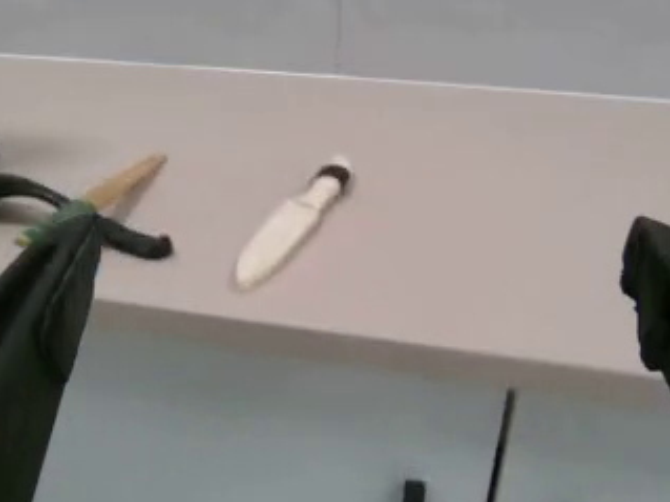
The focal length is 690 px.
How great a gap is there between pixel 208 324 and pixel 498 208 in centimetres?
24.2

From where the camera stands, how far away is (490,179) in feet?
1.779

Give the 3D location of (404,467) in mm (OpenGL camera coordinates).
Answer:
(37, -119, -373)

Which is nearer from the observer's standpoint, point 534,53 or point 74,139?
point 74,139

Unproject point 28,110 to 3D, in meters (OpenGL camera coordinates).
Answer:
(-0.316, 0.144, -0.691)

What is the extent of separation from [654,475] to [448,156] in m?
0.323

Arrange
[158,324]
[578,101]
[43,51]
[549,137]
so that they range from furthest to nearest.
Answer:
[43,51], [578,101], [549,137], [158,324]

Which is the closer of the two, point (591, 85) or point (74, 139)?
point (74, 139)

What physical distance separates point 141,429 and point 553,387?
231mm

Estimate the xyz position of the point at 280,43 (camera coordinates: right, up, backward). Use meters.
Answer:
(-0.073, 0.272, -0.895)

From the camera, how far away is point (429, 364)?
0.322 meters

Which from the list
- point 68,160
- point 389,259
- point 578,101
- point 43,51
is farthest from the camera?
point 43,51

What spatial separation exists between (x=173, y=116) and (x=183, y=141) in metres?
0.093

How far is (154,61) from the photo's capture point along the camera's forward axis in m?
0.939

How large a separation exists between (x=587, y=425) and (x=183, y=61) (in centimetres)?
76.0

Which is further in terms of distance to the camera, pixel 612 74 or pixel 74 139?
pixel 612 74

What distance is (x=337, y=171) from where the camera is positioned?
50.7 centimetres

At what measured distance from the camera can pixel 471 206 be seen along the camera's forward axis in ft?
1.595

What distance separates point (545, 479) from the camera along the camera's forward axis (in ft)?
1.193

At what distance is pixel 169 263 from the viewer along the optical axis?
1.249 feet

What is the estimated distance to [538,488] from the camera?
1.202ft

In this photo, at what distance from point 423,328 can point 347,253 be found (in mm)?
88

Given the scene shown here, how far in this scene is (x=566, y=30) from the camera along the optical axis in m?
0.830
